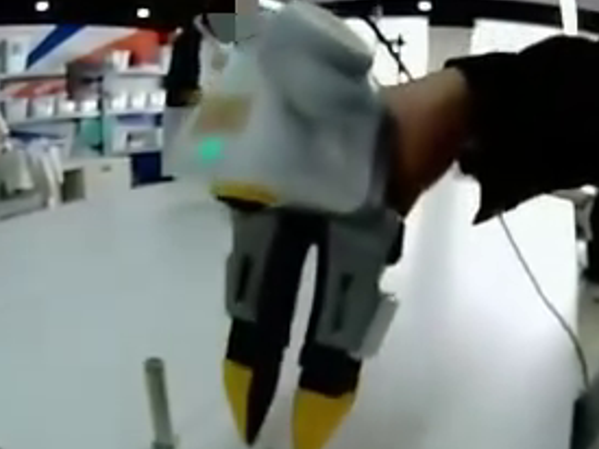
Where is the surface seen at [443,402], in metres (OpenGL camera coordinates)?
(0.102, -0.122, -0.296)

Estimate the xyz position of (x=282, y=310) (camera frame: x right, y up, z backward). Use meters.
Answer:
(-0.009, -0.043, -0.226)

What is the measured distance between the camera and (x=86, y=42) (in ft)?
14.60

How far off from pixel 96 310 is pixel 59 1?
505.9cm

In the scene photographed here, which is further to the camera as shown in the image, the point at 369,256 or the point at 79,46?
the point at 79,46

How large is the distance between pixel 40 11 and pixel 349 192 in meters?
5.29

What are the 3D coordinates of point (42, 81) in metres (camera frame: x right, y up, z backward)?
(-2.613, 1.647, -4.142)

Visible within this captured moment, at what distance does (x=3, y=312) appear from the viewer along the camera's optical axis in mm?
435

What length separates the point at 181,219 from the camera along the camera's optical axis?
89.4 centimetres

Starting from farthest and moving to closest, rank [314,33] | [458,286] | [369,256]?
[458,286]
[369,256]
[314,33]

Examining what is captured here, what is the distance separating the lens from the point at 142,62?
191.47 inches

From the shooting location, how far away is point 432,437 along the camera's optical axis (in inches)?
10.07

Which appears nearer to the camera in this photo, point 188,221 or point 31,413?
point 31,413

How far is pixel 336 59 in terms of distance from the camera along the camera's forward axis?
143mm

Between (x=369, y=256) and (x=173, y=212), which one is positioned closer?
(x=369, y=256)

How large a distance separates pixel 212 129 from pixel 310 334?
0.10m

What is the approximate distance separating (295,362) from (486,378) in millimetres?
154

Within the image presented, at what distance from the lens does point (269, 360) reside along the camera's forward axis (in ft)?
0.73

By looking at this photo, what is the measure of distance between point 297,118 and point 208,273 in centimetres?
43.8

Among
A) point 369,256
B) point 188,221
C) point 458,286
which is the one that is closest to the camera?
point 369,256

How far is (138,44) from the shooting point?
15.750 feet

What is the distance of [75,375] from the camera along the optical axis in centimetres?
31.4
